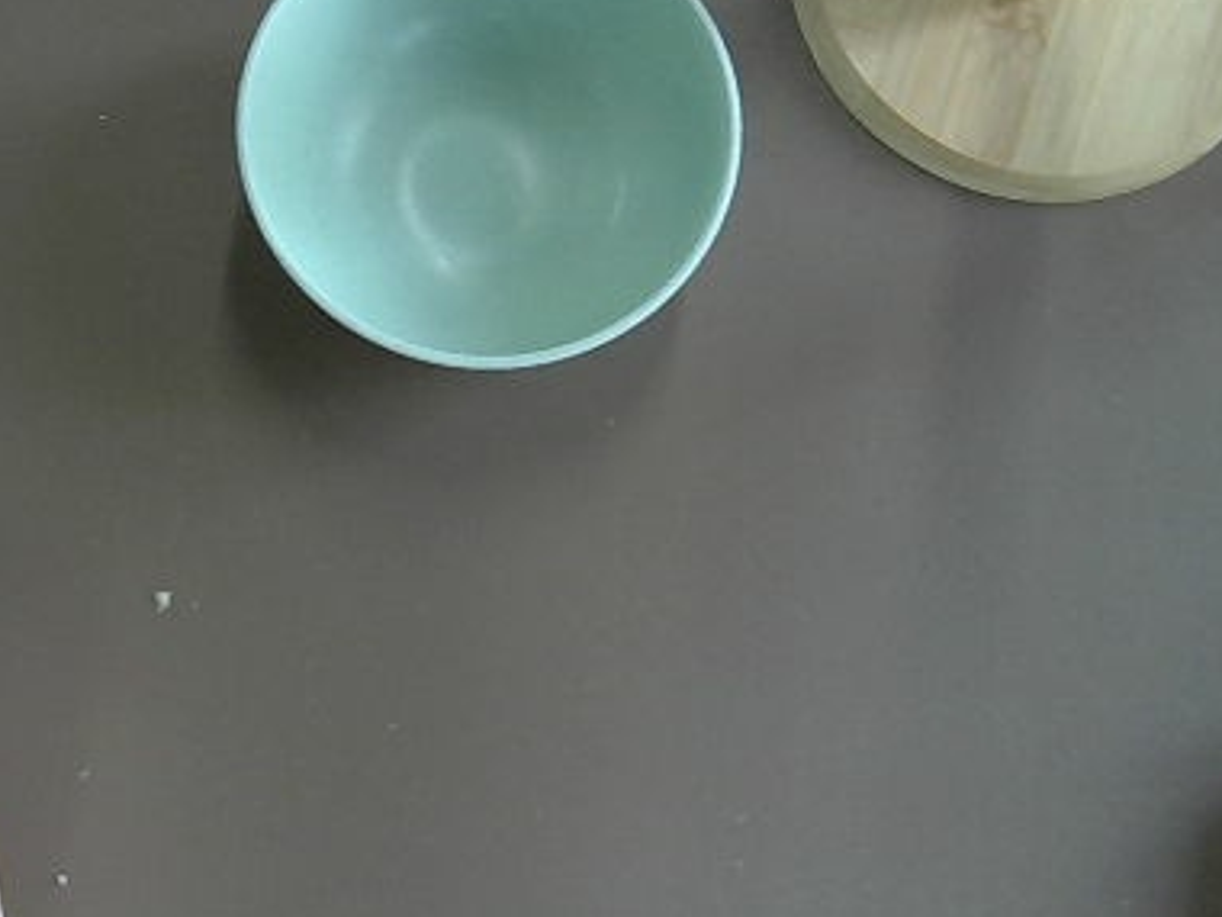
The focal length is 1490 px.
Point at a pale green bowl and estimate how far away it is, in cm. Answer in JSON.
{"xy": [487, 120], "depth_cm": 44.7}
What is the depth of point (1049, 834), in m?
0.410
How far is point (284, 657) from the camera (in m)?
0.425
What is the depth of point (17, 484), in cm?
43.7
